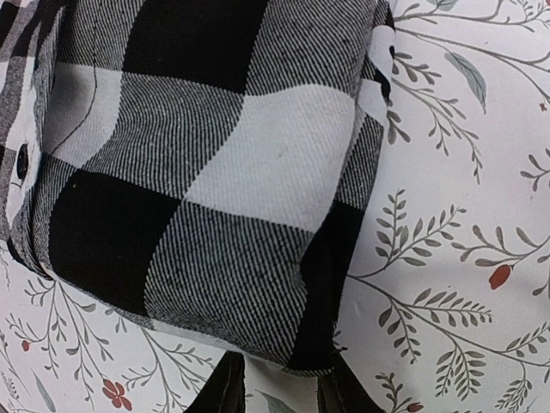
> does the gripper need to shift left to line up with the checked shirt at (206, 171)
Yep.
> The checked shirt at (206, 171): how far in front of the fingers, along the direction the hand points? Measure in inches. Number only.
0.4
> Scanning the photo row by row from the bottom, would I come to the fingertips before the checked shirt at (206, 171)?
Yep.
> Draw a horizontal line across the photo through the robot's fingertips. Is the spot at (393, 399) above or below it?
Below.
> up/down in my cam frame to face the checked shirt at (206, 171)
up
